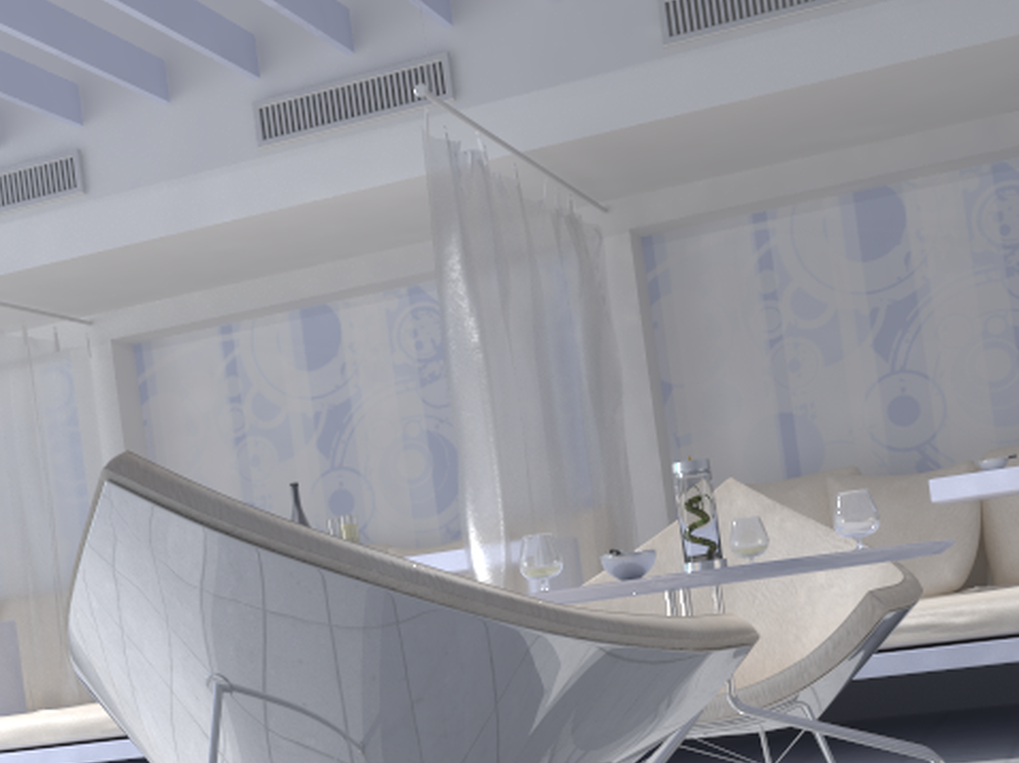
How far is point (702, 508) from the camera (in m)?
3.052
